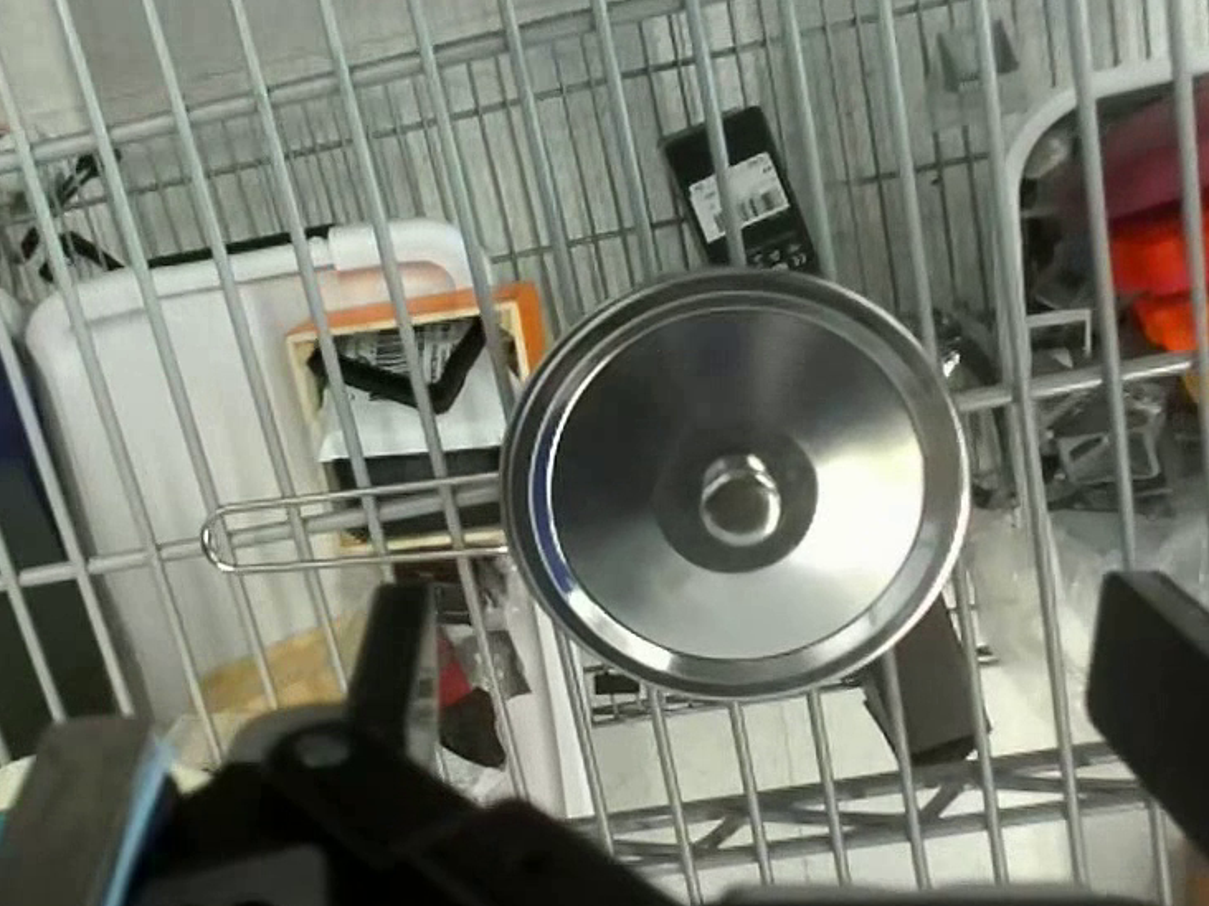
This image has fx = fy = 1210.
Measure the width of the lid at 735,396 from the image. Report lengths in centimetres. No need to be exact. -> 11 cm
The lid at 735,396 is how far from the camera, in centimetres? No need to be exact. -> 28 cm
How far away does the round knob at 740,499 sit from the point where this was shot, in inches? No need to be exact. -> 11 in
